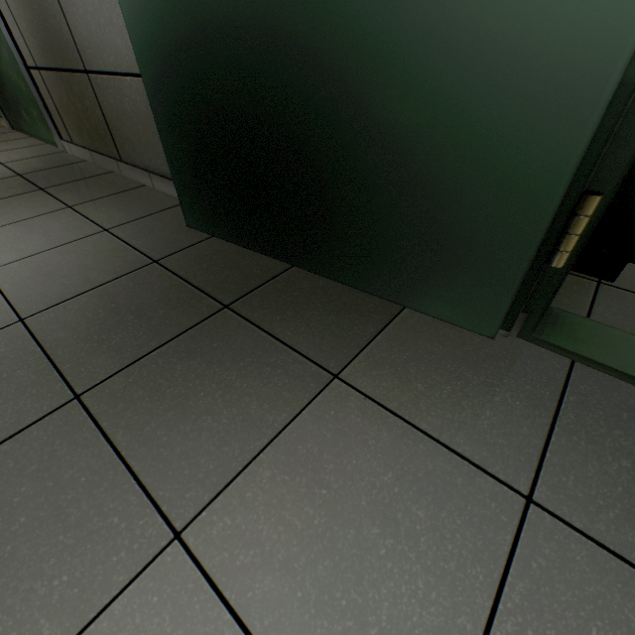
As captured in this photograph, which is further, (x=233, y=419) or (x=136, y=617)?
(x=233, y=419)

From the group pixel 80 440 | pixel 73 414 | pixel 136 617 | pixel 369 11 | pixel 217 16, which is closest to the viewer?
pixel 136 617

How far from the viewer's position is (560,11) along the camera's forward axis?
54cm

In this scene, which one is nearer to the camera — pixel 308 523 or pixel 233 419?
pixel 308 523

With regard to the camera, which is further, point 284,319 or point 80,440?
point 284,319

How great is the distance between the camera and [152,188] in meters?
2.12

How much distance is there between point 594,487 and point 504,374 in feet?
1.00

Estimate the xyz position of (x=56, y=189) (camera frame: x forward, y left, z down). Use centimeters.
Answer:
(214, 176, -87)

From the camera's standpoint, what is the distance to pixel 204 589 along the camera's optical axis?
552 millimetres

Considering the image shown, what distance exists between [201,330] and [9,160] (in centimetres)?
313

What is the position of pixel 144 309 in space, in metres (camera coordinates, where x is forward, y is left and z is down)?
(1.15, 0.62, -0.03)

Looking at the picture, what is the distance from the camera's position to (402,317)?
1.08 m

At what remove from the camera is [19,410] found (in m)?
0.83

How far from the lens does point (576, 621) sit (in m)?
0.51

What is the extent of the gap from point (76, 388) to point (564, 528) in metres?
1.20

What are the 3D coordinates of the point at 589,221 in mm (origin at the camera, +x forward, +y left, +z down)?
(741, -636, -224)

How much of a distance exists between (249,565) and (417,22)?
111 cm

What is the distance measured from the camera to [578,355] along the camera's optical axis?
91 centimetres

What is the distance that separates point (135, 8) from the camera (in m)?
1.04

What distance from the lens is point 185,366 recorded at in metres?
0.94

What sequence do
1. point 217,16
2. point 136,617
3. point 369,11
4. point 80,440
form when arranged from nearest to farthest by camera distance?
point 136,617 → point 369,11 → point 80,440 → point 217,16

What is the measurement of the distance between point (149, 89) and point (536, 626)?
182cm

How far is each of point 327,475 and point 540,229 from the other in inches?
28.9
